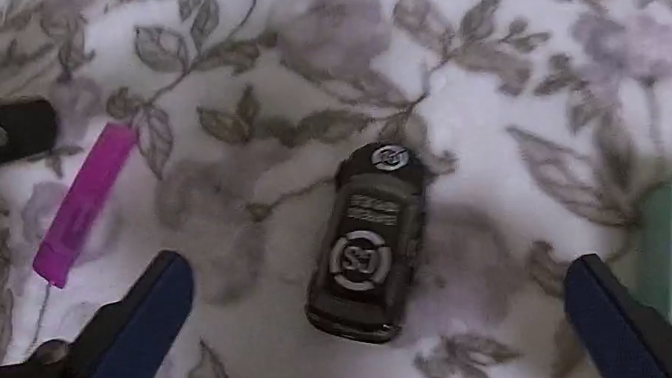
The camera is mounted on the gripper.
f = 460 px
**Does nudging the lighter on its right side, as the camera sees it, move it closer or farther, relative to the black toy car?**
farther

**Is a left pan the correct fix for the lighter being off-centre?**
yes

